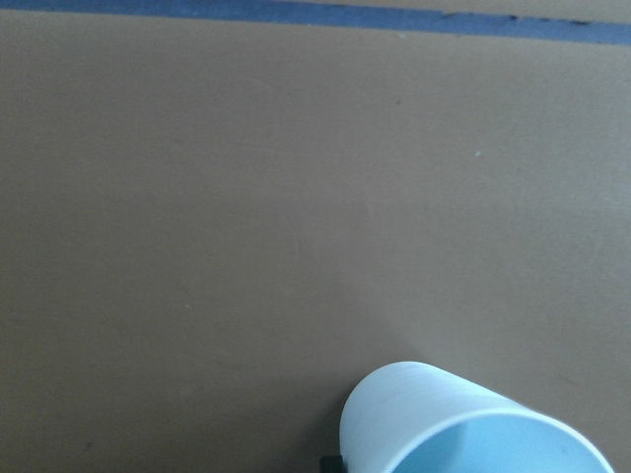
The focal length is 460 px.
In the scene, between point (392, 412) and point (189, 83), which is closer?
point (392, 412)

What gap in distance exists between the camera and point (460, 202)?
0.21 m

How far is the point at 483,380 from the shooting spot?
0.680 feet

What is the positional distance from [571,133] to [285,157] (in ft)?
0.43

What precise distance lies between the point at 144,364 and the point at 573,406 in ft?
0.64

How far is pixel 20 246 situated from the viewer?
0.637 feet

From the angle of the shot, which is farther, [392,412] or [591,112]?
[591,112]

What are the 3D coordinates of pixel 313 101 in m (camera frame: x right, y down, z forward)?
(-0.001, -0.061, 0.203)

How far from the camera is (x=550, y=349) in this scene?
209 millimetres

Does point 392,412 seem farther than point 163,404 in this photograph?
No

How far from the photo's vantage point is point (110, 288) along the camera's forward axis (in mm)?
196

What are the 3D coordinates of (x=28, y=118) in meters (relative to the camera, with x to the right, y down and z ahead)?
(-0.122, -0.051, 0.194)

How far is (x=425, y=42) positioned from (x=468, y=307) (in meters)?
0.12

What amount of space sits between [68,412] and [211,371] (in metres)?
0.06

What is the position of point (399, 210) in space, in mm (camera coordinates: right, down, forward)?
(37, -13, 205)

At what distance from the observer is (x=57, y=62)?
7.69 inches

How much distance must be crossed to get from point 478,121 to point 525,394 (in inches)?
4.96

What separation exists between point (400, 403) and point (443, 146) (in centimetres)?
11.2

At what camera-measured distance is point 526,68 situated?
0.686 ft

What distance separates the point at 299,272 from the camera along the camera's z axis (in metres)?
0.20

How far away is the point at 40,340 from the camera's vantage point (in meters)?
0.19
